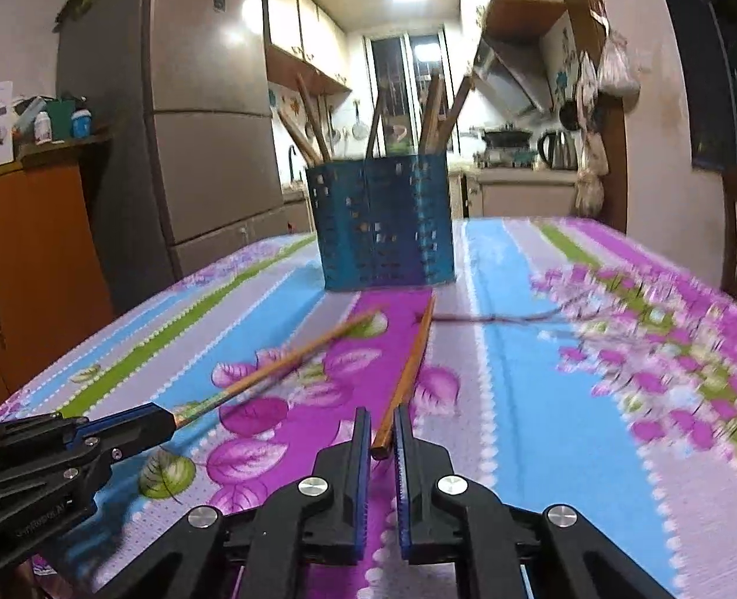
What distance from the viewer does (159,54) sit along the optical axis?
2.095 feet

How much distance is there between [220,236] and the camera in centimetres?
93.9

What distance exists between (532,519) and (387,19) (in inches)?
146.19

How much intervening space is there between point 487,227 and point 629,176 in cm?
93.1

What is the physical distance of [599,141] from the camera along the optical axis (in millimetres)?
1107

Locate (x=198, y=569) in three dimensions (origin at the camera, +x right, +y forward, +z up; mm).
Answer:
(-34, 49, -51)

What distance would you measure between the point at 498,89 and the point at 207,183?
7.560 ft

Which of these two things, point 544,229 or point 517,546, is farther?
point 544,229

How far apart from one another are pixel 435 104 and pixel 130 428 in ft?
1.072

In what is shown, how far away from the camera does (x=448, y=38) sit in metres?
2.756

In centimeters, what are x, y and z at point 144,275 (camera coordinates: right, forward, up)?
(-62.4, 86.7, 7.6)

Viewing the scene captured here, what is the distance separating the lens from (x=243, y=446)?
0.175 m

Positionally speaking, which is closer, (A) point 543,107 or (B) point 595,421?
(B) point 595,421

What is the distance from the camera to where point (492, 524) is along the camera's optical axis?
0.062 metres

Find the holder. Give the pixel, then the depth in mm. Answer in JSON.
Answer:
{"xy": [384, 227], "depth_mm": 354}

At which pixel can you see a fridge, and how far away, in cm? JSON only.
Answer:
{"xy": [194, 127], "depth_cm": 81.2}

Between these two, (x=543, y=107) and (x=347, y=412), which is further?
(x=543, y=107)

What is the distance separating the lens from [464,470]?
142 millimetres

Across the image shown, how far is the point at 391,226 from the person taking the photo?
352 millimetres
